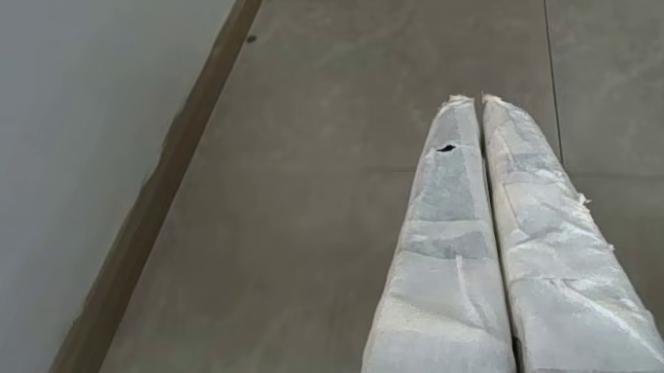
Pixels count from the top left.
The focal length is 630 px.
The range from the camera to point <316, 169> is 102 centimeters.
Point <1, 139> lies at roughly 68 centimeters from the camera.
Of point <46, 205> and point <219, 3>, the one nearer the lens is point <46, 205>.
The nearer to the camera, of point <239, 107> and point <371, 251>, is point <371, 251>.
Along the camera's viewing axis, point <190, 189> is 103 centimeters out.
